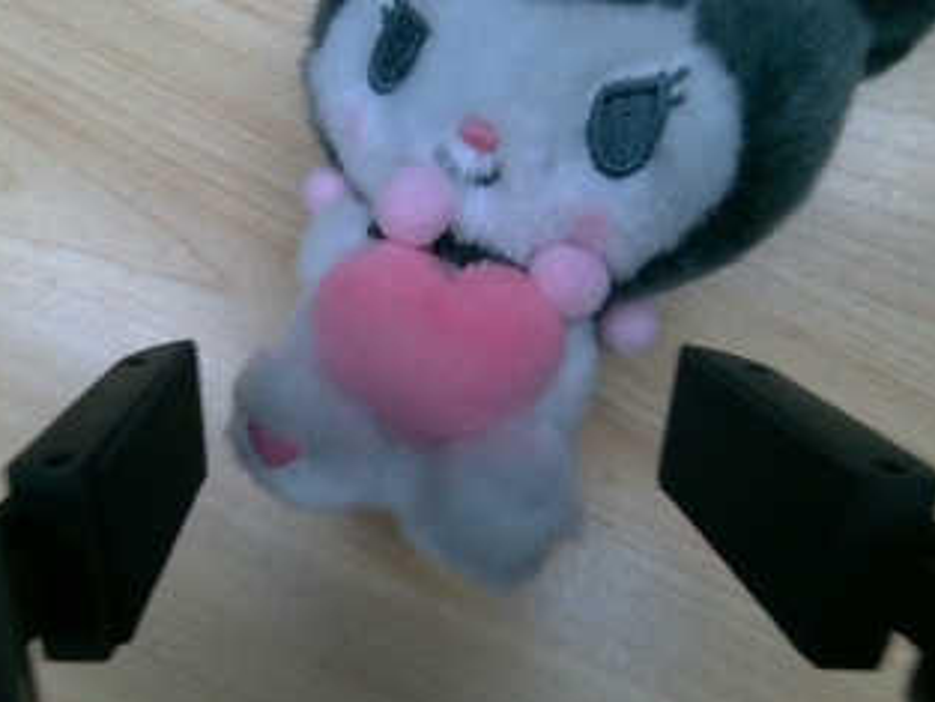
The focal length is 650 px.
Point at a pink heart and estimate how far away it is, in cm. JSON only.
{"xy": [449, 300], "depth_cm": 7.8}
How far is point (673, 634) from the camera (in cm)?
13.3
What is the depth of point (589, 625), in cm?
13.5
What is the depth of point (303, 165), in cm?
12.6
